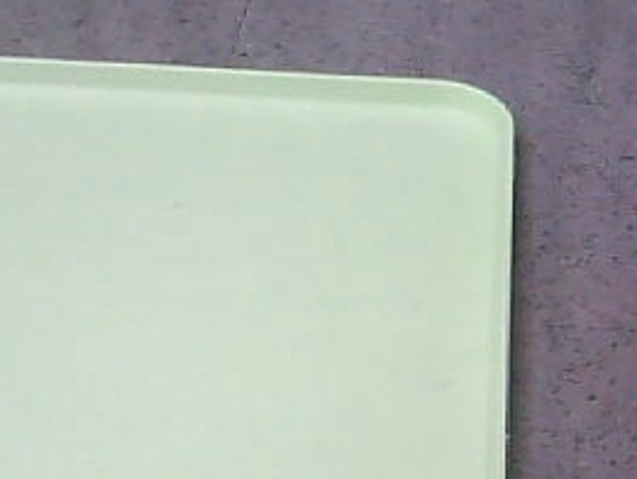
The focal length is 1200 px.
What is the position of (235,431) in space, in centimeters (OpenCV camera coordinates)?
(-2.5, 5.8, 36.9)

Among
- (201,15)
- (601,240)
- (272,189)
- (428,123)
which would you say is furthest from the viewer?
(201,15)

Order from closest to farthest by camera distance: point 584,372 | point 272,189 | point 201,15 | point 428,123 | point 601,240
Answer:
point 584,372 → point 601,240 → point 272,189 → point 428,123 → point 201,15

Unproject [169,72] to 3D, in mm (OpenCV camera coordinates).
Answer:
(-62, -70, 522)

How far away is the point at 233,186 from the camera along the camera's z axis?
1.529 feet

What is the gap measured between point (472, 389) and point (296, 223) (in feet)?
0.34

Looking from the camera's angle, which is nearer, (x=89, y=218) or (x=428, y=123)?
(x=89, y=218)

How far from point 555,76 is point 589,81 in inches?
0.60

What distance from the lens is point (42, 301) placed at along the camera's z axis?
418 millimetres

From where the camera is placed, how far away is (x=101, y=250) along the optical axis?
0.44 meters

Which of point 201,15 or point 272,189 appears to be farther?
point 201,15

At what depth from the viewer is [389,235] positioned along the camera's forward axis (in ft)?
1.44

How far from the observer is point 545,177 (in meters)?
0.47

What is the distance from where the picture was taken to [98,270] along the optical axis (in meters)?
0.43

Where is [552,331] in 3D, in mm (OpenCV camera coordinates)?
(79, 31, 398)

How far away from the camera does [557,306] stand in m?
0.41

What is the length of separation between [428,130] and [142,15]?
16.5cm

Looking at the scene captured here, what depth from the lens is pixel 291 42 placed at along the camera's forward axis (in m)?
0.56

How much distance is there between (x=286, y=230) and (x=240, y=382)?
7.8 cm

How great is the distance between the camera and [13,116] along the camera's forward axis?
505 millimetres

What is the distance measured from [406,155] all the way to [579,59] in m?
0.11

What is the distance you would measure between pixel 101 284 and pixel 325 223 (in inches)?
3.25
